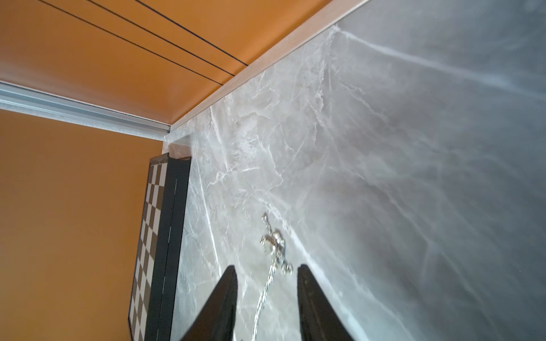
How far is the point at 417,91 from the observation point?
0.095 metres

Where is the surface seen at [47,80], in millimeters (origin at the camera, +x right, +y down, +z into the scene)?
(-416, -152, 361)

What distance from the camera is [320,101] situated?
0.457 feet

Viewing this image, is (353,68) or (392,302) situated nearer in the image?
(392,302)

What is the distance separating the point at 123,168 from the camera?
0.517 m

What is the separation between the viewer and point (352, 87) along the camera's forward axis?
0.398ft

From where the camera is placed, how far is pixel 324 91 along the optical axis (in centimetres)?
13.7

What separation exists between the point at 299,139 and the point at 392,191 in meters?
0.073

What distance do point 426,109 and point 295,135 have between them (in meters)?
0.082

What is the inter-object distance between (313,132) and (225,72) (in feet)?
0.674

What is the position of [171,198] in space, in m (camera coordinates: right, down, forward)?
(-0.154, 0.049, 0.310)

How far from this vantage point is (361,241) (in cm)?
10.5

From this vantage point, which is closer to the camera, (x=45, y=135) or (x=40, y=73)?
(x=40, y=73)

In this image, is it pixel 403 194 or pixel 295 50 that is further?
pixel 295 50

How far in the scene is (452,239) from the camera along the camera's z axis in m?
0.079

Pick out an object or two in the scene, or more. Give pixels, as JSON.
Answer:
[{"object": "necklace", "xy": [273, 245]}]

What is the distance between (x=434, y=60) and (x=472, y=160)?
0.155ft

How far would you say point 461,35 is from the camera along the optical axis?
0.085 meters
